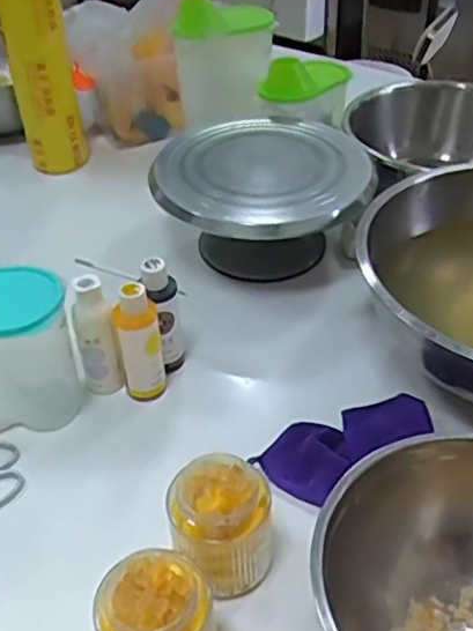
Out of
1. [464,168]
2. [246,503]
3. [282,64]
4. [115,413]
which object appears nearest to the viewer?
[246,503]

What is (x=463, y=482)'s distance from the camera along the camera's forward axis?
0.590 m

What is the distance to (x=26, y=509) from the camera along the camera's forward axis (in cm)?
73.0

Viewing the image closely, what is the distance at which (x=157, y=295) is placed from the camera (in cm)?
78.1

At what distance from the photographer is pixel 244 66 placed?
1106mm

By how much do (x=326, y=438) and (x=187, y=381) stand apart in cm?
19.3

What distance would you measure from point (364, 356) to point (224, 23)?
25.21 inches

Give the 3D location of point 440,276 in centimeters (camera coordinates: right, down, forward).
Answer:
(25.2, -4.8, 86.5)

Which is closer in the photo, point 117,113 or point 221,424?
point 221,424

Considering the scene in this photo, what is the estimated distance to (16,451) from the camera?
750mm

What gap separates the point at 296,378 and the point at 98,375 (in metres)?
0.252

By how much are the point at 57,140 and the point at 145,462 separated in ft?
2.180

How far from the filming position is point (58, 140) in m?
1.213

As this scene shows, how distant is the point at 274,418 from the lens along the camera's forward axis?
0.856 metres

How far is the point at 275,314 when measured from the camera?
0.940 m

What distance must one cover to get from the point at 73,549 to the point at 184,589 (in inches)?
10.60

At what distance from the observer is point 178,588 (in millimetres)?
515

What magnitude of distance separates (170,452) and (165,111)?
33.31 inches

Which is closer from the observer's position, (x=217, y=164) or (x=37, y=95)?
(x=217, y=164)

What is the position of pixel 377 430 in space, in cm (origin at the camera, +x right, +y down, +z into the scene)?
(14.9, 12.1, 73.9)

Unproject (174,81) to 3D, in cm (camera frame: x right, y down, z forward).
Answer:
(-12.2, -45.7, 135.1)

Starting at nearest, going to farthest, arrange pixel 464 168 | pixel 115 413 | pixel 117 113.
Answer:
pixel 115 413 < pixel 464 168 < pixel 117 113

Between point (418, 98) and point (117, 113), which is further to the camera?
point (117, 113)
